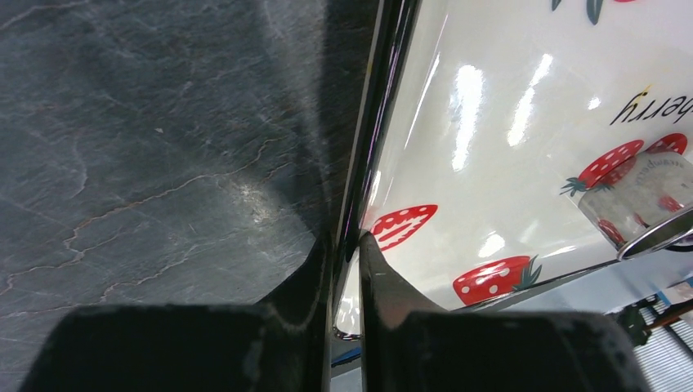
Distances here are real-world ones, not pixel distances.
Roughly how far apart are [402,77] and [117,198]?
0.087m

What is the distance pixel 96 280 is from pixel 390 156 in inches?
4.41

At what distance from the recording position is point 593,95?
13.4cm

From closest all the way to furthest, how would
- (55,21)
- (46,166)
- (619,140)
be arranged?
(55,21)
(46,166)
(619,140)

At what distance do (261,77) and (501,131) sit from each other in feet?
0.299

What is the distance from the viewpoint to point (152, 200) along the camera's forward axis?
0.105m

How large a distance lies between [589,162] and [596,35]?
0.085 m

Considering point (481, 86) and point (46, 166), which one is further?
point (481, 86)

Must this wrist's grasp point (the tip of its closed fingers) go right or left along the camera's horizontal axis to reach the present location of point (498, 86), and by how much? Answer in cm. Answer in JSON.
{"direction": "right", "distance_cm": 4.9}

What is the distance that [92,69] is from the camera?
72mm

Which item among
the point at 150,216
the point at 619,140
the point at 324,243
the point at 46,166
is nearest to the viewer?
the point at 46,166

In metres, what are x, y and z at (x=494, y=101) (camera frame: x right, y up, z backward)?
(0.048, 0.032, -0.119)

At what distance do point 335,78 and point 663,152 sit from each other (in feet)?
0.618

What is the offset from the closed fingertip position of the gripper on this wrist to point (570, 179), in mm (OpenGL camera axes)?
(116, 28, -34)

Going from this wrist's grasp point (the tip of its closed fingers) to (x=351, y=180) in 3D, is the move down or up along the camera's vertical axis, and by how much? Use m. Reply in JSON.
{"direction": "up", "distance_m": 0.024}

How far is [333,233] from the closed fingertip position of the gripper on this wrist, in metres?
0.007

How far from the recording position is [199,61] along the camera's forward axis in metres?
0.079

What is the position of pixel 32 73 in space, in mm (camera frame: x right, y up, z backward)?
(-64, 25, -70)

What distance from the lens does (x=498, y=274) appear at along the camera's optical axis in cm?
26.3

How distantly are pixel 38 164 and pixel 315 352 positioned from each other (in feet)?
0.261

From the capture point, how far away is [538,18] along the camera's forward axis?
0.097 m

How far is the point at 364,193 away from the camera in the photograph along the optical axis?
0.126 meters

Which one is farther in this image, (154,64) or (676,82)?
(676,82)

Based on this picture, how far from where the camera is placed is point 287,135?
10.3 centimetres

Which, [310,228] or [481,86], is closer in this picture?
[481,86]

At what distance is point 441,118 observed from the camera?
0.116m

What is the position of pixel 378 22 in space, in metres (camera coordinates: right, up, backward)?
(0.006, 0.042, -0.085)
